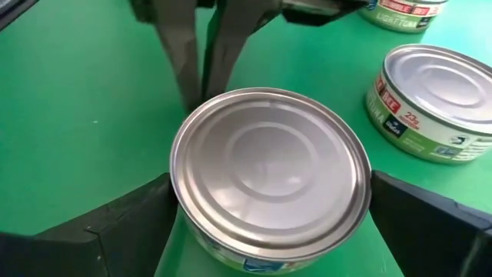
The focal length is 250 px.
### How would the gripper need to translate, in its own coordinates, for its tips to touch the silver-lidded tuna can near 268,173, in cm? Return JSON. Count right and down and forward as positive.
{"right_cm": -0.2, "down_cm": -0.8, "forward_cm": -0.7}

